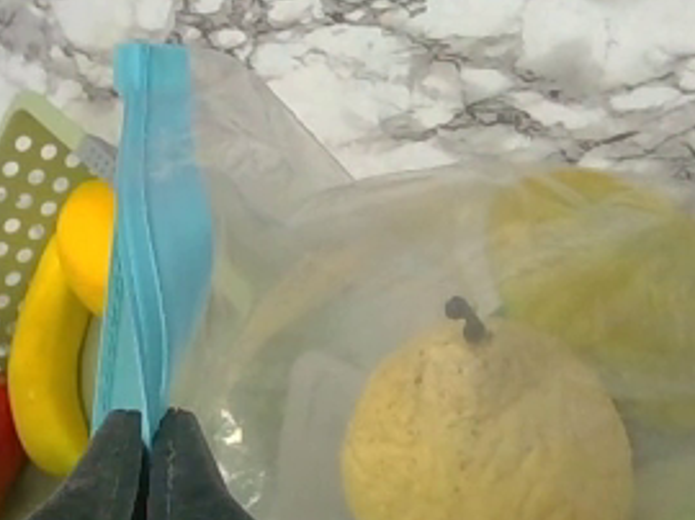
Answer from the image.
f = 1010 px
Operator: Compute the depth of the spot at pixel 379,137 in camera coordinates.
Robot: Roughly 17.8 inches.
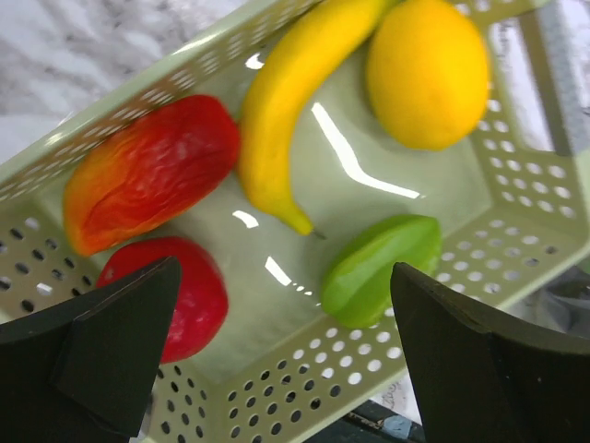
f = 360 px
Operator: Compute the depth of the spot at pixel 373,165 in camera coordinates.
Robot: Roughly 10.1 inches.
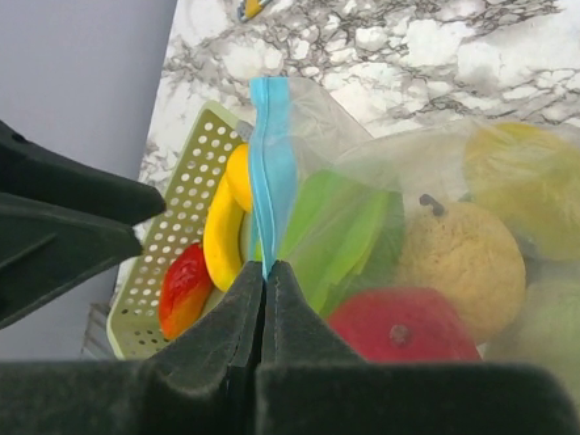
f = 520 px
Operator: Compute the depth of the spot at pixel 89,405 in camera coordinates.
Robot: Roughly 1.3 inches.
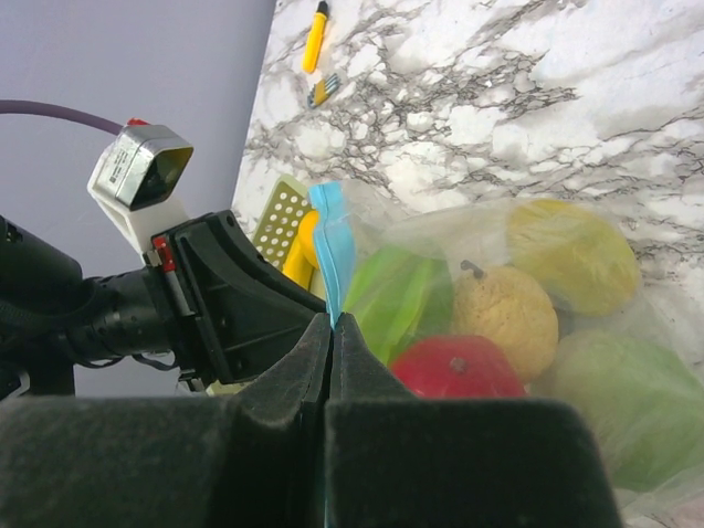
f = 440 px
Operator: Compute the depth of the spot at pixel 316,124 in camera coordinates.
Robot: Roughly 24.0 inches.
